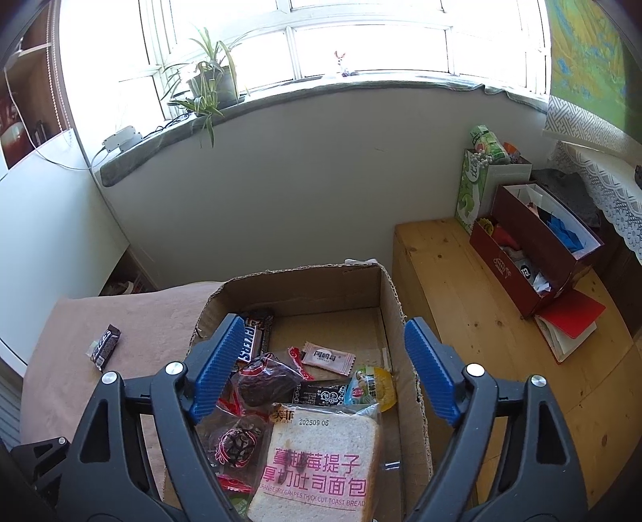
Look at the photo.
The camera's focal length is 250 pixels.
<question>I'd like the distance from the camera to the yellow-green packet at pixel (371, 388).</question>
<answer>17 cm</answer>
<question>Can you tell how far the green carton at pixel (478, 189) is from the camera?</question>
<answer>56 cm</answer>
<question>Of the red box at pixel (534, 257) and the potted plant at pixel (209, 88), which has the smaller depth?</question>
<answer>the potted plant</answer>
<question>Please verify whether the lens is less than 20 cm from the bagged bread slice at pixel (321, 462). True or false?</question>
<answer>true</answer>
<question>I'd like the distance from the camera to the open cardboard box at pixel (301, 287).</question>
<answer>24 cm</answer>
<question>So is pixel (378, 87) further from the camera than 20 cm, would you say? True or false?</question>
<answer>true</answer>
